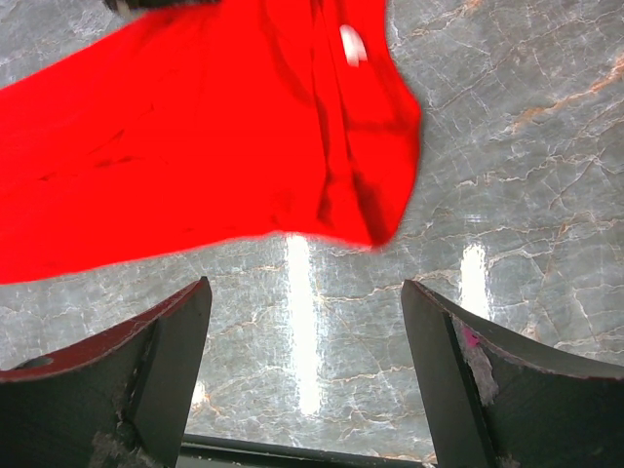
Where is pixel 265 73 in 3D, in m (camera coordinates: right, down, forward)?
(-0.039, -0.142, 0.334)

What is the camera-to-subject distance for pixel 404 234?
1.030 ft

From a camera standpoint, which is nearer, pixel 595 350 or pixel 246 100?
pixel 595 350

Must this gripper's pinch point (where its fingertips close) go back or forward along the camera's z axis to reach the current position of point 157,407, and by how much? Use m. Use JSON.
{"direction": "back", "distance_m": 0.053}

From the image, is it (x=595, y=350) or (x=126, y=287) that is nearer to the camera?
(x=595, y=350)

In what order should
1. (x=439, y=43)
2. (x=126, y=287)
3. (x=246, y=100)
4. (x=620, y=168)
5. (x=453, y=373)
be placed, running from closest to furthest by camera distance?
(x=453, y=373) < (x=620, y=168) < (x=439, y=43) < (x=246, y=100) < (x=126, y=287)

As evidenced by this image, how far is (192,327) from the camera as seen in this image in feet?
0.409

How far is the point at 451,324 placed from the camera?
99 millimetres

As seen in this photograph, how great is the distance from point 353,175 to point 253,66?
135mm

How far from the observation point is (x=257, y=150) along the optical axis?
0.338 meters

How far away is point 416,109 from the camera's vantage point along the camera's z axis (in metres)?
0.306

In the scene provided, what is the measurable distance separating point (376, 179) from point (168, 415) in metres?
0.243

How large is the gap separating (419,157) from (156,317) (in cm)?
25.7

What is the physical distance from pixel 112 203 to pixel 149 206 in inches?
1.89

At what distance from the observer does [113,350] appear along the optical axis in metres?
0.081

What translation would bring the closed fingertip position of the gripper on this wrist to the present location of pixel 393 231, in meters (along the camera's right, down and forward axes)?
(0.070, -0.024, 0.166)

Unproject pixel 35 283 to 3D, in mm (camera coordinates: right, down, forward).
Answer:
(-324, 57, 445)

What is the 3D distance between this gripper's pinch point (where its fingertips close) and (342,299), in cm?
18.9

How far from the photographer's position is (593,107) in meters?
0.270

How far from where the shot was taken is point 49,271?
17.06 inches

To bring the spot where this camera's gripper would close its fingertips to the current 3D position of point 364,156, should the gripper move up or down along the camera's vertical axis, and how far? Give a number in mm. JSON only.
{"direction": "up", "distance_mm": 85}

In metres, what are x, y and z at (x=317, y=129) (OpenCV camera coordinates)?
(0.006, -0.089, 0.322)

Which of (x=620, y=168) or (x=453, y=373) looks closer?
(x=453, y=373)

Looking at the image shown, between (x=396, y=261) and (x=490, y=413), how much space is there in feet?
0.794

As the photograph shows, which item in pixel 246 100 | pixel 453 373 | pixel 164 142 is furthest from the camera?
pixel 164 142

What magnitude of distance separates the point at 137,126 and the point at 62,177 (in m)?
0.113

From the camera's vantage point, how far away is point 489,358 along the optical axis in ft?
0.253
